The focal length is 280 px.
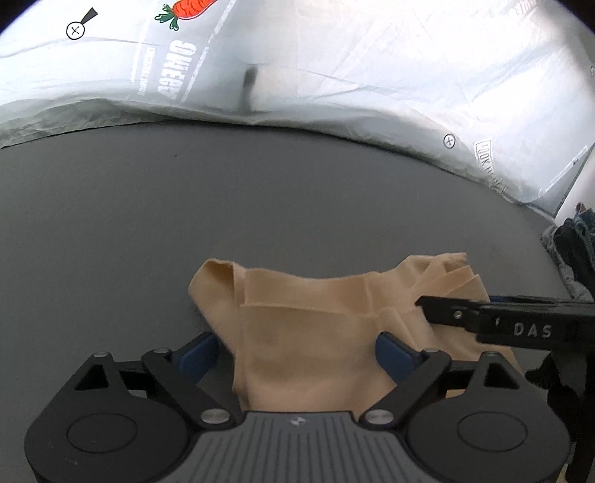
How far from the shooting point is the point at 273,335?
125 mm

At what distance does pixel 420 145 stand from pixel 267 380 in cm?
41.9

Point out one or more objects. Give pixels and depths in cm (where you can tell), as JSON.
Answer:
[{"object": "beige garment", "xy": [309, 316]}, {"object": "dark grey table", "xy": [186, 208], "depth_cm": 20.7}]

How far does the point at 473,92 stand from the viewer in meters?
0.29

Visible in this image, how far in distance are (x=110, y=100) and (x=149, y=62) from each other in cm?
7.5

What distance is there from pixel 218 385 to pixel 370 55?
1.178 feet

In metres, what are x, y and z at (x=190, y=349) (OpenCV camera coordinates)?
(-0.044, 0.032, 0.108)

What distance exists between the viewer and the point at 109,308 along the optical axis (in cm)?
14.5

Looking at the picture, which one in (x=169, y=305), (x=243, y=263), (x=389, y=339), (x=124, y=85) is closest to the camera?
(x=389, y=339)

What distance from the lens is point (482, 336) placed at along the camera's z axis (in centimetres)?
13.3

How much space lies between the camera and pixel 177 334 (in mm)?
149

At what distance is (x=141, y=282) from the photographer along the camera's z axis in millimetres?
161

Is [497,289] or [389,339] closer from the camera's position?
[389,339]

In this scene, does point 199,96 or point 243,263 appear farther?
point 199,96

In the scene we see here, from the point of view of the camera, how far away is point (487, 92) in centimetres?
28.3

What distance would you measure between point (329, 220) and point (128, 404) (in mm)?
214

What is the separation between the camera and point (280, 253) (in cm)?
20.6

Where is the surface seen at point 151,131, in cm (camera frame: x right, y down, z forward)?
(-16.7, -16.3, 26.3)
